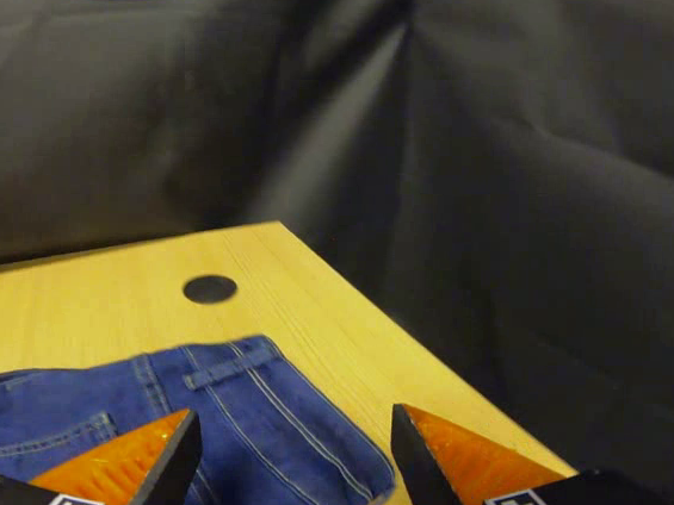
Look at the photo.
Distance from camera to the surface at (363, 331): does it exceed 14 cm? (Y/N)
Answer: Y
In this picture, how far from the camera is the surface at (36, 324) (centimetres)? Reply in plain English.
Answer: The distance from the camera to the surface at (36, 324) is 26.5 cm.
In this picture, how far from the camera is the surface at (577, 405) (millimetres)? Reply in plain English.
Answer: The depth of the surface at (577, 405) is 496 mm.
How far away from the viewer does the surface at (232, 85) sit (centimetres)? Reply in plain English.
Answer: Relative to the camera, the surface at (232, 85) sits at a depth of 40.0 cm.
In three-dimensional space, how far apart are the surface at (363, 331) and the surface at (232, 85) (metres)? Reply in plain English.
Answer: The surface at (363, 331) and the surface at (232, 85) are 0.346 m apart.
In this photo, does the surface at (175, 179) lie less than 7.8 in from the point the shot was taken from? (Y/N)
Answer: N
